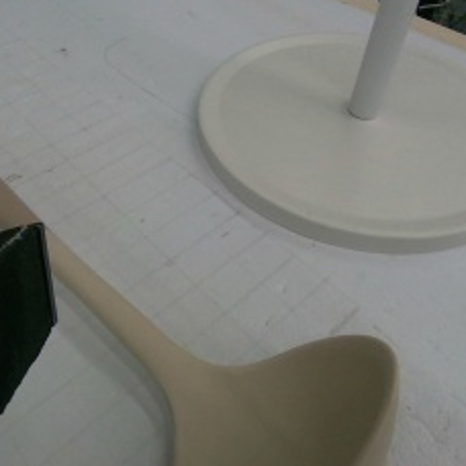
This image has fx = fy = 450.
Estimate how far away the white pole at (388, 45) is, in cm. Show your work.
Actual size: about 1.8 cm
Edges: (369, 39), (400, 49)
Apparent size = sqrt((400 - 369)^2 + (49 - 39)^2) = 33 px
Distance from the camera = focal length * actual size / apparent size = 450 * 1.8 / 33 = 24.5 cm
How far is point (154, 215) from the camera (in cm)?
23.7
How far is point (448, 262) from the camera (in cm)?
22.2
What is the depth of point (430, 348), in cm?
19.1
